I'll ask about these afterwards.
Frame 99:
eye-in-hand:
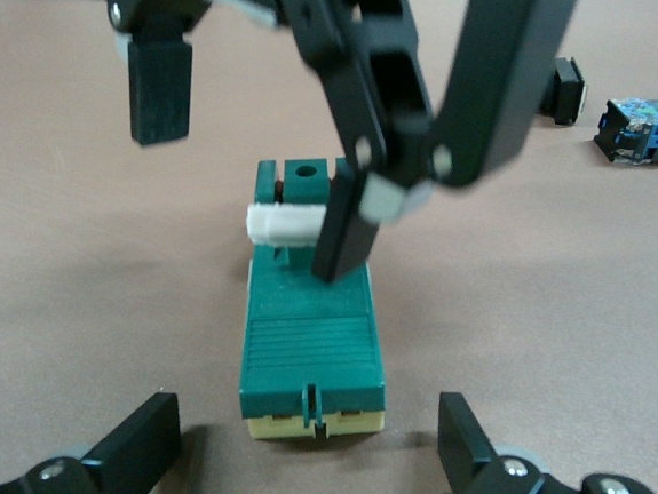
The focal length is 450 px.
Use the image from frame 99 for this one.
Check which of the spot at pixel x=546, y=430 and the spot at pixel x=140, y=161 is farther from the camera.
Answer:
I'd go with the spot at pixel x=140, y=161.
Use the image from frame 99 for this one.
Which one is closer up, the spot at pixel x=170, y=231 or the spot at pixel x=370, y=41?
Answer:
The nearer one is the spot at pixel x=370, y=41.
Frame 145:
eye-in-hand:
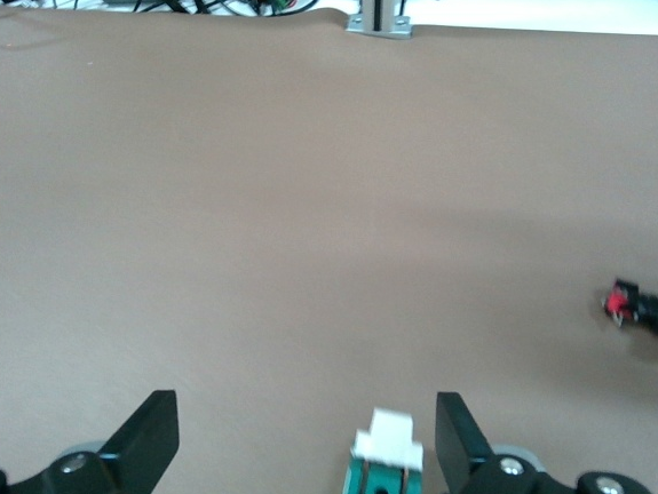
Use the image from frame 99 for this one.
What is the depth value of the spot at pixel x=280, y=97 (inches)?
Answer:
14.1 inches from the camera.
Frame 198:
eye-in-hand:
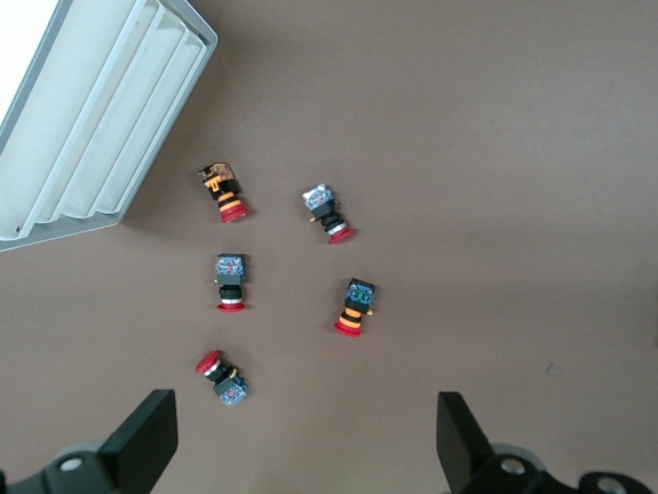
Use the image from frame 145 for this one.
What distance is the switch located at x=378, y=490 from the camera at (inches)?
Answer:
The depth is 9.5 inches.
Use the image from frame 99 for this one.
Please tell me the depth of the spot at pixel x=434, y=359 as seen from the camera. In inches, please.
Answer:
Its depth is about 6.7 inches.
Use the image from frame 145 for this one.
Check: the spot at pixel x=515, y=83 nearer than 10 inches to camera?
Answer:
No
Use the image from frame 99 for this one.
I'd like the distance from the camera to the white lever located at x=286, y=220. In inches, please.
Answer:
Close to 5.9 inches.
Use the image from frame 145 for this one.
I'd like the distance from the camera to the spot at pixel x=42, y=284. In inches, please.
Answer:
About 15.1 inches from the camera.
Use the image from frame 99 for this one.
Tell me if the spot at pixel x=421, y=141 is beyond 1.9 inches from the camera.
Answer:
Yes
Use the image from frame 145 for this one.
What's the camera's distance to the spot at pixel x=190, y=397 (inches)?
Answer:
It's roughly 12.6 inches from the lens.
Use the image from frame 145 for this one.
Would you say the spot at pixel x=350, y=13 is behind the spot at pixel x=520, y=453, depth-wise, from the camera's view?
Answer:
Yes
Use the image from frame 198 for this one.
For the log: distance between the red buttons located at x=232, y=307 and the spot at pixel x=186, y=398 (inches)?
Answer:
About 6.7 inches.
